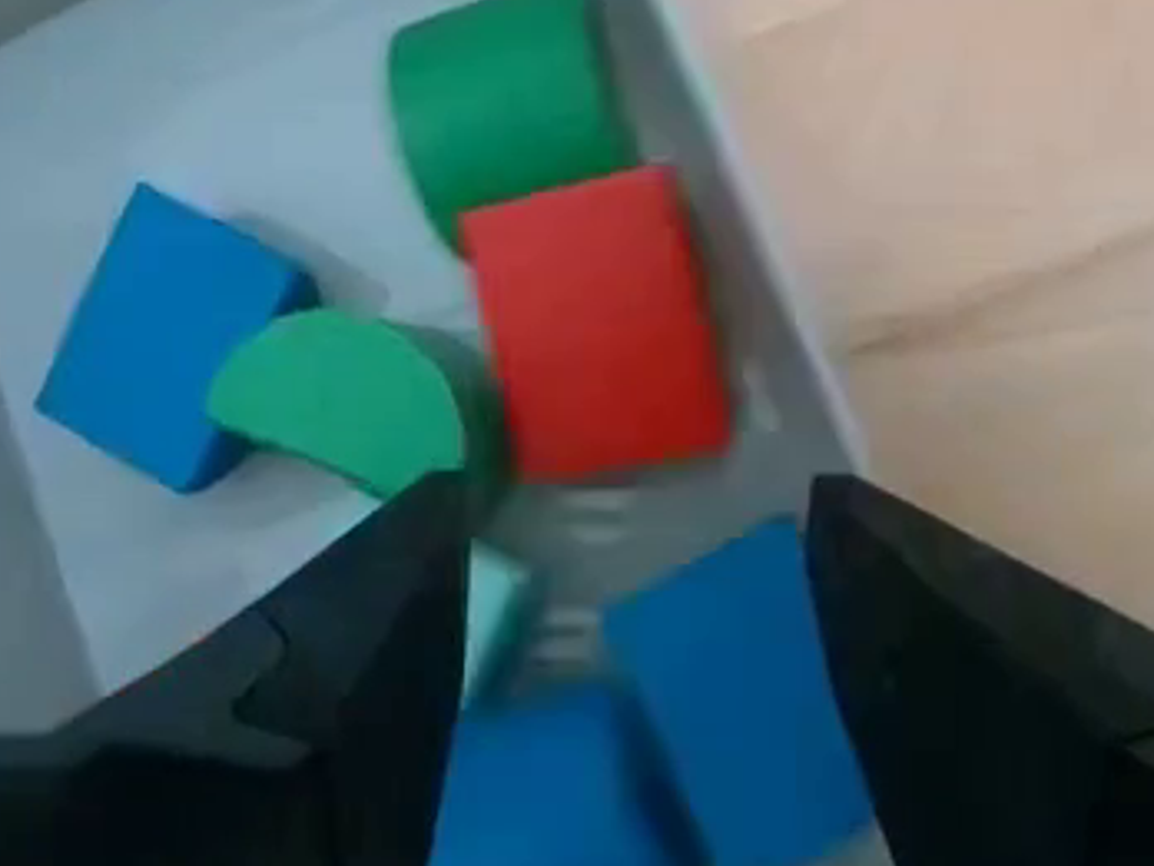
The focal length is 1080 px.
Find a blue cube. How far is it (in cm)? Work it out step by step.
Position in the image: (187, 287)
Edge pixels: (122, 460), (232, 230)
Size in the image = sqrt((232 - 122)^2 + (460 - 230)^2) = 255 px
Physical size ≈ 3.8 cm
Depth = focal length * physical size / size in the image = 1080 * 3.8 / 255 = 16.1 cm
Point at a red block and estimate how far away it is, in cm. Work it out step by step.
Position in the image: (585, 270)
Edge pixels: (565, 186), (632, 467)
Size in the image = sqrt((632 - 565)^2 + (467 - 186)^2) = 289 px
Physical size ≈ 3.8 cm
Depth = focal length * physical size / size in the image = 1080 * 3.8 / 289 = 14.2 cm
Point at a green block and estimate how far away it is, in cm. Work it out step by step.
Position in the image: (505, 101)
Edge pixels: (403, 146), (608, 78)
Size in the image = sqrt((608 - 403)^2 + (146 - 78)^2) = 216 px
Physical size ≈ 3.0 cm
Depth = focal length * physical size / size in the image = 1080 * 3.0 / 216 = 15.0 cm
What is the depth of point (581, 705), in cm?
14.1
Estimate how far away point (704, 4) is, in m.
0.164
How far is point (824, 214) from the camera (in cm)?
15.9
